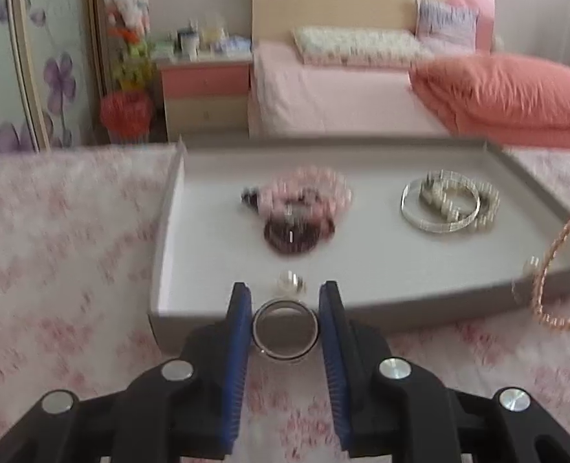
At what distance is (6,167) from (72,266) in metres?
0.22

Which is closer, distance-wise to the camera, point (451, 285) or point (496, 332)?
point (496, 332)

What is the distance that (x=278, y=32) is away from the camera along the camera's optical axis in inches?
75.42

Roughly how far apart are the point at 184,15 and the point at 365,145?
6.337 ft

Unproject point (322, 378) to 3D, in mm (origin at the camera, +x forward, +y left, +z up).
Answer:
(202, -20, -79)

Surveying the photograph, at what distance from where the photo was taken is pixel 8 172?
1.168 feet

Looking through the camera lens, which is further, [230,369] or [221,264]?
[221,264]

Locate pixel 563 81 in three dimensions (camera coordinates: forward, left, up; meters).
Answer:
(1.070, -0.982, 0.505)

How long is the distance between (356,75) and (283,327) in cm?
164.4

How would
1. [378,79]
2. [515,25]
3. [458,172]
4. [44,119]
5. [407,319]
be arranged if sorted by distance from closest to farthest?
[407,319] → [458,172] → [44,119] → [378,79] → [515,25]

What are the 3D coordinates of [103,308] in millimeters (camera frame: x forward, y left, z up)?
(230, 114, -50)

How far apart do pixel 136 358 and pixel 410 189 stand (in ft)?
0.88

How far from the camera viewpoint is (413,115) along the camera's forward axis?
1.29 metres

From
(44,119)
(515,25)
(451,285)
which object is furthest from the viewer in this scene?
(515,25)

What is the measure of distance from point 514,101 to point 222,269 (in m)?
1.16

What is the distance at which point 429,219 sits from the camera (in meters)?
0.31

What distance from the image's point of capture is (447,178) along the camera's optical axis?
34.8 cm

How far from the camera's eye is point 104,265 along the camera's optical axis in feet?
0.85

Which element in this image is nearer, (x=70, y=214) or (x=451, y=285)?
(x=451, y=285)

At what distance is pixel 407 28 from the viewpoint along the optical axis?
1.97 m

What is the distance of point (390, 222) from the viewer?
0.31m

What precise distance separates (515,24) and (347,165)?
8.489 feet

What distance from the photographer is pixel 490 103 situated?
1036 mm
